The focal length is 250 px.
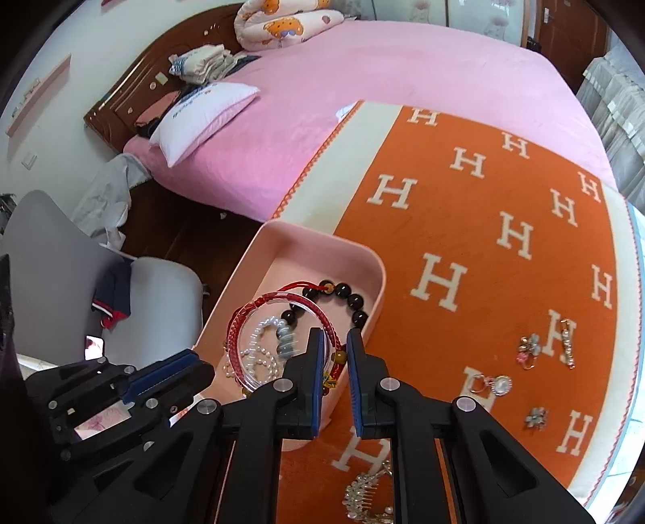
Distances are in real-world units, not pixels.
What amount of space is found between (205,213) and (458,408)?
147.0 centimetres

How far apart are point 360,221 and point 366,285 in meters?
0.076

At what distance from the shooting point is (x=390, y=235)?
244 mm

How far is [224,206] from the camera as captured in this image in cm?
81.4

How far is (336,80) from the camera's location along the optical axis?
0.634m

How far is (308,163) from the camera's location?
306 mm

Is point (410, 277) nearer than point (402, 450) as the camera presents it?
No

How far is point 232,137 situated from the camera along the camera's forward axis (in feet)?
2.015

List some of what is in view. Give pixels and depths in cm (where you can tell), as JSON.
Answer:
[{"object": "dark brown wooden headboard", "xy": [133, 93]}, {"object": "white rectangular pillow", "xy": [202, 117], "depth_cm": 58.4}, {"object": "smooth pink cover", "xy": [403, 81], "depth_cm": 56.5}]

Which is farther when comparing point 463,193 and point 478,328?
point 463,193

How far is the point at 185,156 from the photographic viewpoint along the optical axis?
60.9 cm

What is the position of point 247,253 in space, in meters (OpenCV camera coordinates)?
(-0.079, -0.023, 0.218)

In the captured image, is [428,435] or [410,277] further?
[410,277]

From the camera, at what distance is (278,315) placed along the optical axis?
23.5cm

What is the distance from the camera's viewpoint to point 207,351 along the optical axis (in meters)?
0.209

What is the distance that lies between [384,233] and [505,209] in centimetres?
15.0

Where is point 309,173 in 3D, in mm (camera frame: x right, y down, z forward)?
(-31, -135, 299)

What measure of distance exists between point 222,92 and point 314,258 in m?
0.789
